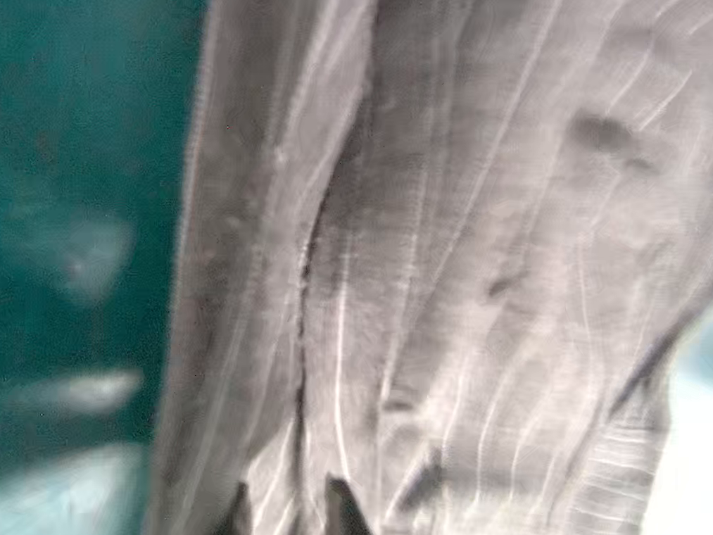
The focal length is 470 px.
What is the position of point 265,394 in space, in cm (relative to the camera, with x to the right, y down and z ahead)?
(-2.0, 2.6, 10.2)

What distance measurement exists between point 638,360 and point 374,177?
0.148 meters

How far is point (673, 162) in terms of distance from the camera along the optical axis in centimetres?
14.2

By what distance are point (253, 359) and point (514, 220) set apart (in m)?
0.067

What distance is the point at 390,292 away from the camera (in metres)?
0.110

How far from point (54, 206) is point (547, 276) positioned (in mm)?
116

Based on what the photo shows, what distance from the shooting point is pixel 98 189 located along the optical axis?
0.068 m

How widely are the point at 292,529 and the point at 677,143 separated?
5.54 inches

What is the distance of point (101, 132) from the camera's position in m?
0.065

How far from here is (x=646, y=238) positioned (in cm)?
15.3

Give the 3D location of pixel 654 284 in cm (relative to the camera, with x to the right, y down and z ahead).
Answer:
(9.6, 0.5, 17.3)

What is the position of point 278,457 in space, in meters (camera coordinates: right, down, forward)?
(-0.019, 0.042, 0.113)

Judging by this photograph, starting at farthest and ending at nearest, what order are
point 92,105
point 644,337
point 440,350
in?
point 644,337 → point 440,350 → point 92,105

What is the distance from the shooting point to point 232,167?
7.8cm

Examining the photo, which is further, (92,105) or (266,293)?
(266,293)

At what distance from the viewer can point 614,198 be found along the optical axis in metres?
0.131

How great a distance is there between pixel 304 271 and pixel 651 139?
0.308 feet

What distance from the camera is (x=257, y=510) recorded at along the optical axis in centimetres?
11.5

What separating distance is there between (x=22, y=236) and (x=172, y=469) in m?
0.056

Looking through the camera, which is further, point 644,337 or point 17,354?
point 644,337

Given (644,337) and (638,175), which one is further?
(644,337)

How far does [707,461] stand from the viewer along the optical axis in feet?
1.238

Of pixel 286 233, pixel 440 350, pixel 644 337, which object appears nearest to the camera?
pixel 286 233
